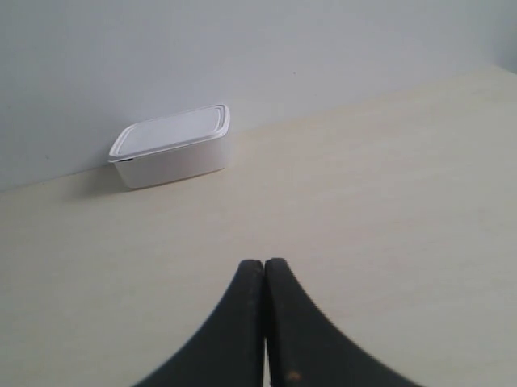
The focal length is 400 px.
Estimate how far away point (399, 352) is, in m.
0.30
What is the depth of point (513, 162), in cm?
46.0
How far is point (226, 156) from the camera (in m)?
0.60
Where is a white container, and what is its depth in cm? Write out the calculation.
Location: (183, 145)
Opposite edges: (110, 162), (227, 135)
Span in pixels = √((227 - 110)² + (162 - 135)²) = 120 px
True span ≈ 18.0 cm
Distance = focal length · true span / span in pixels = 400 · 18.0 / 120 = 60.0 cm
